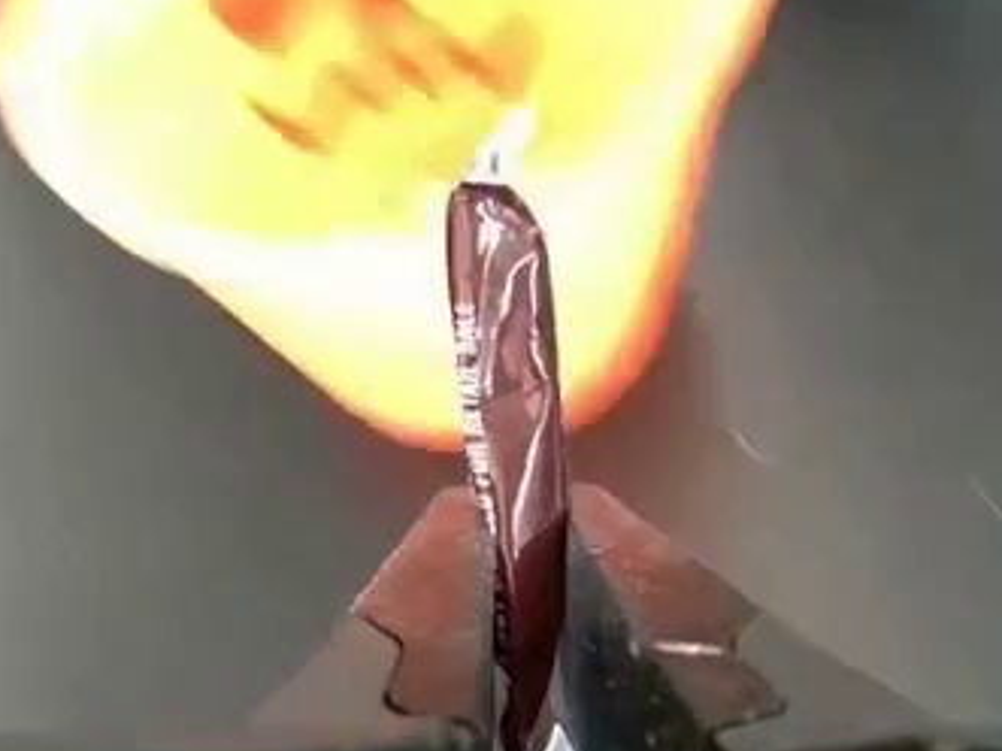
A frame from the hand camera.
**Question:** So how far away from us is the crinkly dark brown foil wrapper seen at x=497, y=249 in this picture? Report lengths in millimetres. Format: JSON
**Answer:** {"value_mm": 103}

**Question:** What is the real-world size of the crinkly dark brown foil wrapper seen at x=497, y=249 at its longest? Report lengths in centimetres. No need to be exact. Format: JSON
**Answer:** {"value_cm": 5}

